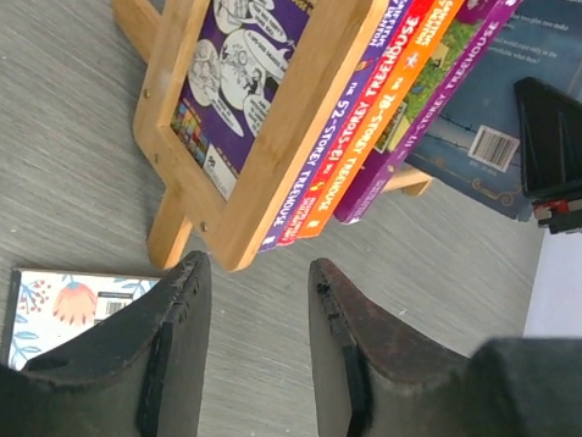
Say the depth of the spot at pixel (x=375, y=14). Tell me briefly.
Close to 22.5 centimetres.
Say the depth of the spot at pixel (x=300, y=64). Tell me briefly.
Close to 25.7 centimetres.
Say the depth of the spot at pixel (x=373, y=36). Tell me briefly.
Close to 24.4 centimetres.
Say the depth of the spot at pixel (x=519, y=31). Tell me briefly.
Close to 34.1 centimetres.
